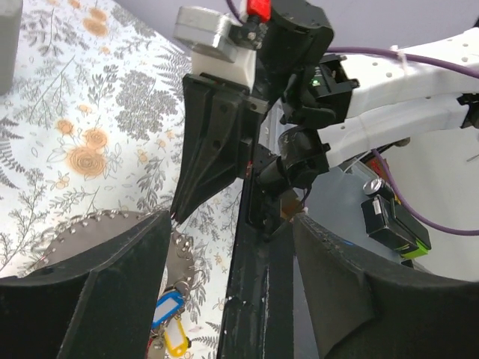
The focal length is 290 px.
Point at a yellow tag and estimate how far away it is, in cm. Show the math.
Position in the image: (175, 336)
Endpoints: (165, 341), (185, 334)
Span in pixels = sqrt((185 - 165)^2 + (341 - 334)^2) = 21 px
Actual span ≈ 2.2 cm
Distance from the camera = focal length * actual span / span in pixels = 290 * 2.2 / 21 = 30.4 cm
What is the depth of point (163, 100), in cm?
51.5
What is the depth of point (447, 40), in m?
0.349
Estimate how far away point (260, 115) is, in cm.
26.1
